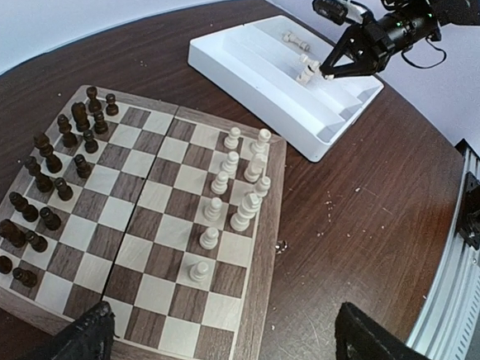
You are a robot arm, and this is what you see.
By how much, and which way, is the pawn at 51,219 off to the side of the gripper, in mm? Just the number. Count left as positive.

159

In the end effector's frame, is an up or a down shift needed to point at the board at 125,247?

down

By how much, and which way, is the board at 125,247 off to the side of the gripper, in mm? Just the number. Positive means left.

91

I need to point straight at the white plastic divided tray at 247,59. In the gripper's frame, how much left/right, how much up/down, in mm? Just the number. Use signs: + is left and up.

-36, 86

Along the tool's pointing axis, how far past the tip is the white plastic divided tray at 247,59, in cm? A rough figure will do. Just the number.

43

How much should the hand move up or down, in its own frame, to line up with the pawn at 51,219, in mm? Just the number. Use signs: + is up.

-38

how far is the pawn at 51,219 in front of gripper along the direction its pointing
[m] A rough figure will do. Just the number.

0.12

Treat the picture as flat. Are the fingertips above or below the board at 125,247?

below

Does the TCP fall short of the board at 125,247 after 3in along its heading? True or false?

true

